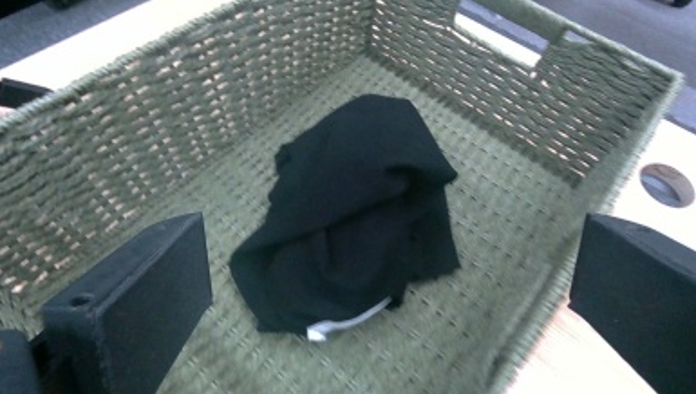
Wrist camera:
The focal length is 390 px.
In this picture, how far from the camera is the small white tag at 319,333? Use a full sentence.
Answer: Relative to the camera, the small white tag at 319,333 sits at a depth of 0.242 meters.
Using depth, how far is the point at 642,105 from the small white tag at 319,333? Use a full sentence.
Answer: Going straight from the point at 642,105 to the small white tag at 319,333 covers 0.271 meters.
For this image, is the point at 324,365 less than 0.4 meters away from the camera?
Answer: Yes
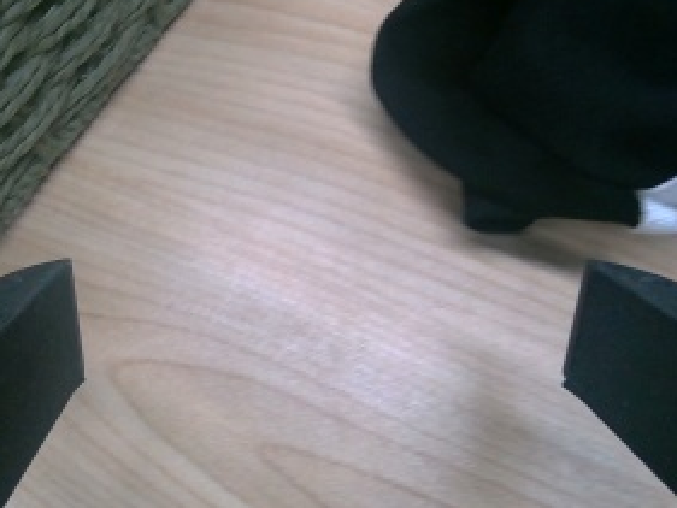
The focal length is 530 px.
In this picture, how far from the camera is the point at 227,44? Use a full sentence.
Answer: Relative to the camera, the point at 227,44 sits at a depth of 0.158 meters.
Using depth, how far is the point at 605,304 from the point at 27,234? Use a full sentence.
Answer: Going straight from the point at 605,304 to the point at 27,234 covers 0.130 meters.
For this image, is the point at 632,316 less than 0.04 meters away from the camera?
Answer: No
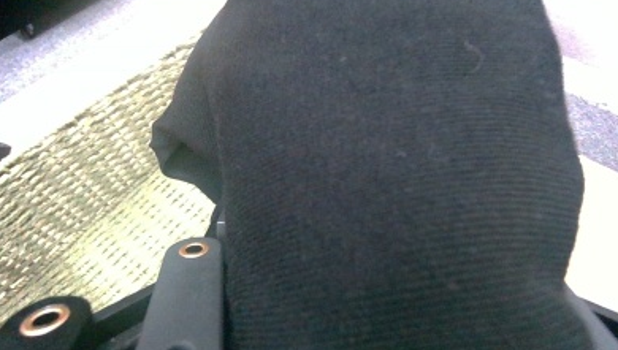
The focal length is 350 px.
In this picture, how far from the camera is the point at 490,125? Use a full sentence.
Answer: Relative to the camera, the point at 490,125 sits at a depth of 0.061 meters.
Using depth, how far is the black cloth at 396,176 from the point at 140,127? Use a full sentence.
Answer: Going straight from the black cloth at 396,176 to the point at 140,127 covers 0.332 meters.
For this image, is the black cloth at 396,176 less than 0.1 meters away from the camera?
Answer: Yes
